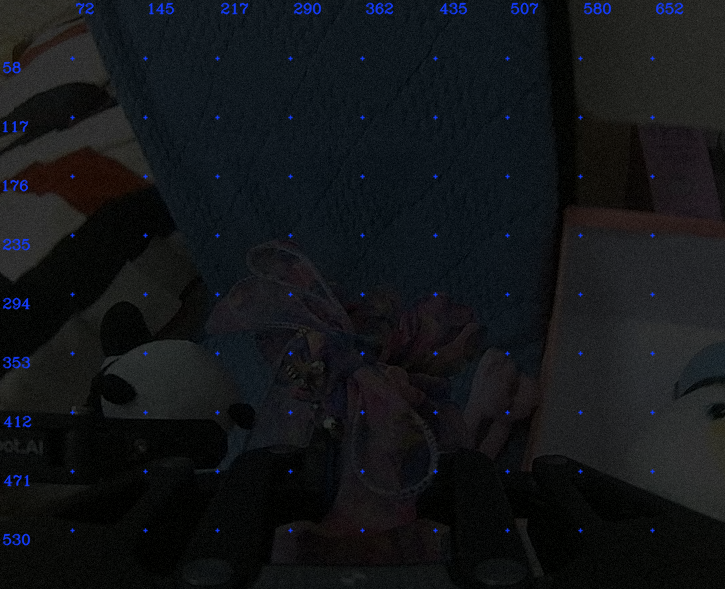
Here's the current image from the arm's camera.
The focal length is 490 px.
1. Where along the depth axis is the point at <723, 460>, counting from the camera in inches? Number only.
7.5
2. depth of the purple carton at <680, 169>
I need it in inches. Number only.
31.1
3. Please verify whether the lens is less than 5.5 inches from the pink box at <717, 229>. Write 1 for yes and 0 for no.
0
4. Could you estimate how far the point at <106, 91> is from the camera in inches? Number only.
25.4
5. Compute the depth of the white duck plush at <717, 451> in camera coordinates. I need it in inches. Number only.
7.7
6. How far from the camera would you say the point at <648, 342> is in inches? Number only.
14.4
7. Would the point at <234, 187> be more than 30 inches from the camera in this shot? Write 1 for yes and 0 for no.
0
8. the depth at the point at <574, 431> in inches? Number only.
13.3
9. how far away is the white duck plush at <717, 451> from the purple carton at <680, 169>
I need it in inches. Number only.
31.4
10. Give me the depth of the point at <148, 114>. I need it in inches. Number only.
15.1
